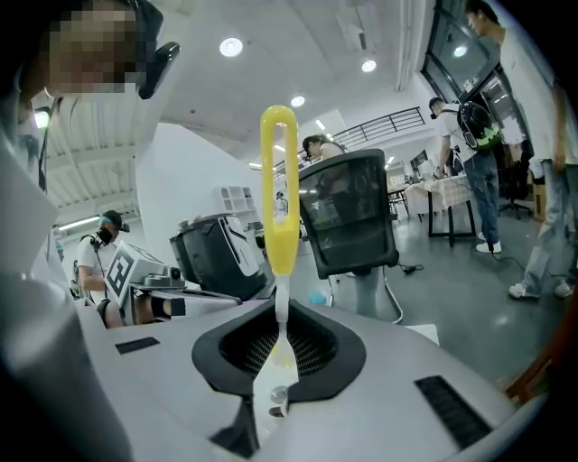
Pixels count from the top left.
What's the camera depth reading for point (296, 285) in meters? Digits only. Answer: 1.65
Tell me whether point (233, 160) is closer to the camera than point (178, 217). Answer: no
Please give distance of point (163, 198) from point (249, 198). I need it in meters. Digits only. Answer: 2.00
Depth of point (249, 198) from the viewer in meters? Digits only. Answer: 3.35
Is the camera more than 1 m away from point (163, 198)? Answer: yes
Say the depth of point (338, 182). I need it in meters. Digits only. Answer: 0.58
Say how far point (296, 285) is from point (338, 182). I need it in meters. Digits only. Answer: 1.41
